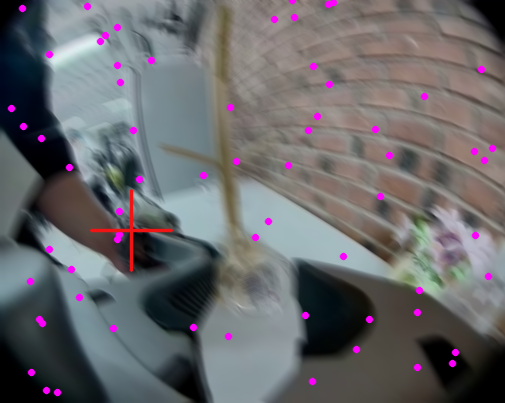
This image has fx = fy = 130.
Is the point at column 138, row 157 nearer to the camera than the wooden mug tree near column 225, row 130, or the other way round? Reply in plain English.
The wooden mug tree near column 225, row 130, by the look of it.

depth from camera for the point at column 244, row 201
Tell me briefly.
About 20.0 inches from the camera.

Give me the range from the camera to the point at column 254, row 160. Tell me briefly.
Looks like 25.8 inches.

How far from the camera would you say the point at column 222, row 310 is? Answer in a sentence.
The camera is 7.1 inches from the point at column 222, row 310.

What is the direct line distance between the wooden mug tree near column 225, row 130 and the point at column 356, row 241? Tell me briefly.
Best guess: 16.0 inches.

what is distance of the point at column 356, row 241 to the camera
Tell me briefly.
Estimated at 11.7 inches.

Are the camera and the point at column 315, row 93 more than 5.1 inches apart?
Yes.

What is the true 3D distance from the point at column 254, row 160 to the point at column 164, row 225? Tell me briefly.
About 21.7 inches apart.

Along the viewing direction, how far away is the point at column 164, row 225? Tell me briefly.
Roughly 7.6 inches from the viewpoint.

